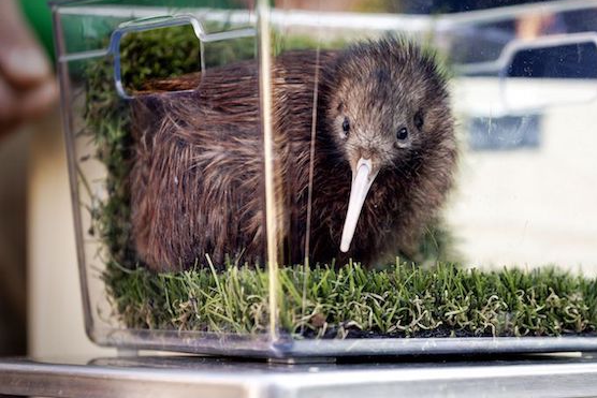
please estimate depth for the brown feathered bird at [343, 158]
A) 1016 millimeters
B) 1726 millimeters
A
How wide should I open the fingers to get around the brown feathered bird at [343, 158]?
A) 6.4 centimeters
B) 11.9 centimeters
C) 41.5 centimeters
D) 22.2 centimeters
B
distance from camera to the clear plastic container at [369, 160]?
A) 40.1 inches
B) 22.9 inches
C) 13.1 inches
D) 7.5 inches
A
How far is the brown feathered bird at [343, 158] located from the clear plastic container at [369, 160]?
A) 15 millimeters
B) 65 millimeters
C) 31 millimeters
A
